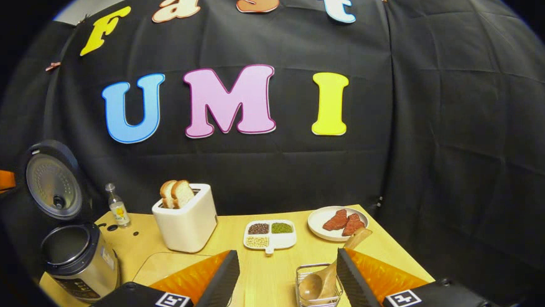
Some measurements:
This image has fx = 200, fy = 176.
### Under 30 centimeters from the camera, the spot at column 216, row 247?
no

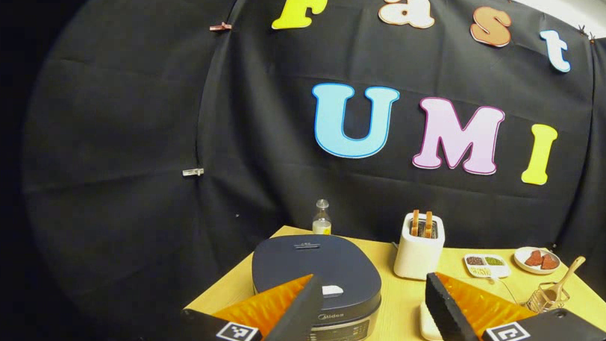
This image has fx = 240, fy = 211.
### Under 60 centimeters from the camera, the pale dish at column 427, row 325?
yes

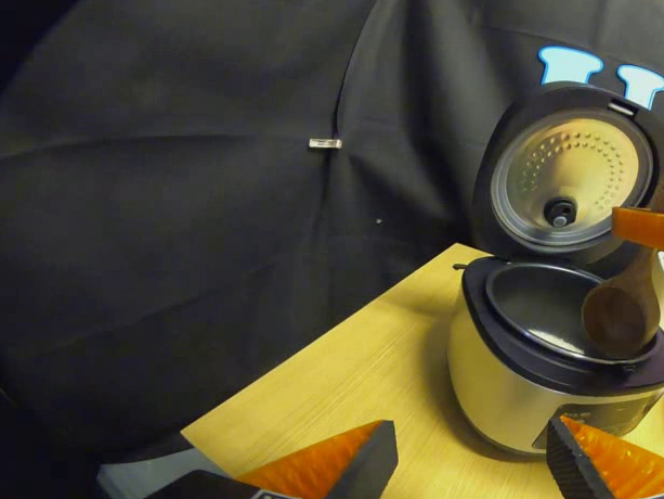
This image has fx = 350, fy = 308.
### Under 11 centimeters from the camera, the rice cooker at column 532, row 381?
no

